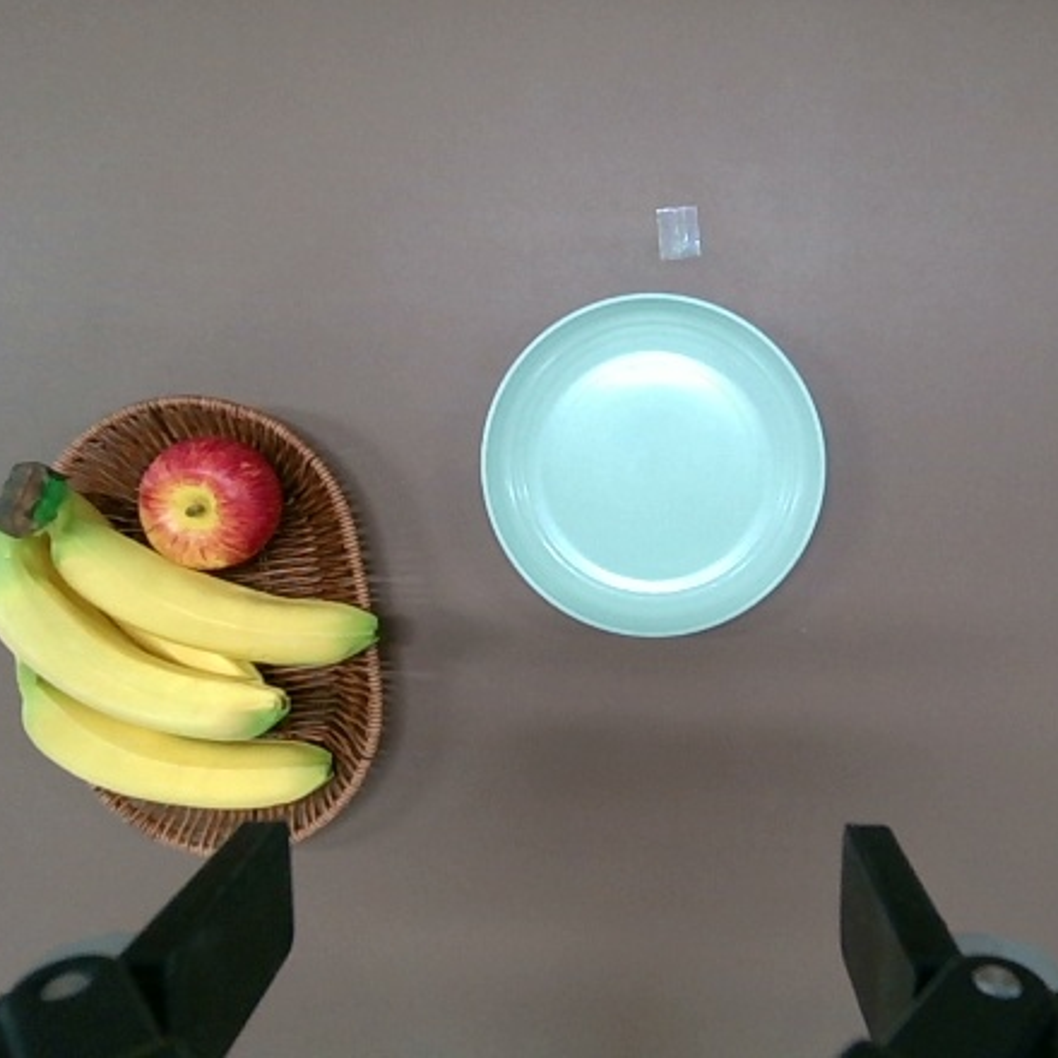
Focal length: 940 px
**how wide the mint-green plate is?**
19.7 cm

**Find the distance between the wicker basket and the camera.**
57.1 cm

**From the mint-green plate at pixel [650, 438], how far is the wicker basket at pixel [313, 559]?**
21.9 cm

**how far away is the mint-green plate from the camera in this shot**
55.5 cm

